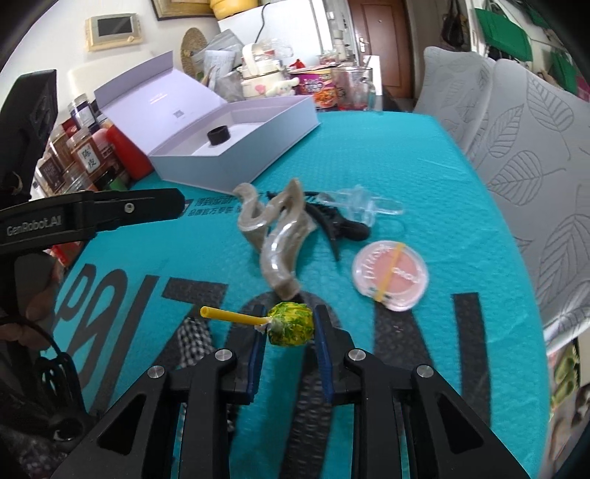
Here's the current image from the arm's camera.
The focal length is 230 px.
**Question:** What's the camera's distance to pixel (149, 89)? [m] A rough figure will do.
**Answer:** 0.34 m

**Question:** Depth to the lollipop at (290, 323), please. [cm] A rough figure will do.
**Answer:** 11 cm

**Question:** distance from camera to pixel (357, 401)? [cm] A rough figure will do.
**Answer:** 6 cm

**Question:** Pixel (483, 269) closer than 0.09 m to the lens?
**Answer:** no

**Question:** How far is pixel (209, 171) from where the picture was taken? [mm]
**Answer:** 254 mm

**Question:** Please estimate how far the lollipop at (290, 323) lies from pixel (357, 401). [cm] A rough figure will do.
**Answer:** 5 cm

